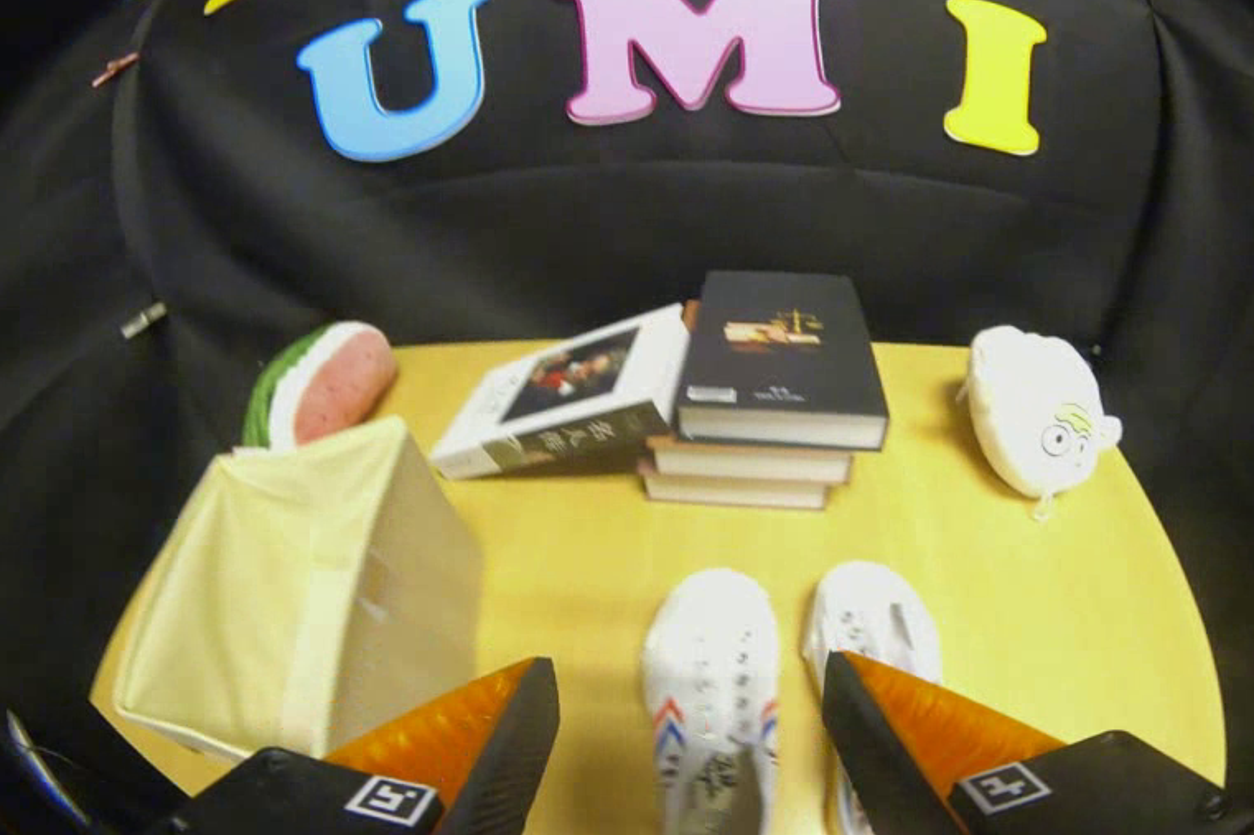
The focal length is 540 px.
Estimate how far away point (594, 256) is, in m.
0.766
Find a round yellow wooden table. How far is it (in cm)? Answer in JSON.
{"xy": [1075, 657], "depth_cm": 32.0}
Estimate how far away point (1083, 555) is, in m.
0.395
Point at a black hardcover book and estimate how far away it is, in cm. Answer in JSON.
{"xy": [780, 353], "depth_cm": 46.7}
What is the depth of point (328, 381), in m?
0.544
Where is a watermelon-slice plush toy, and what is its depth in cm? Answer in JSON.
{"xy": [322, 386], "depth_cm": 53.3}
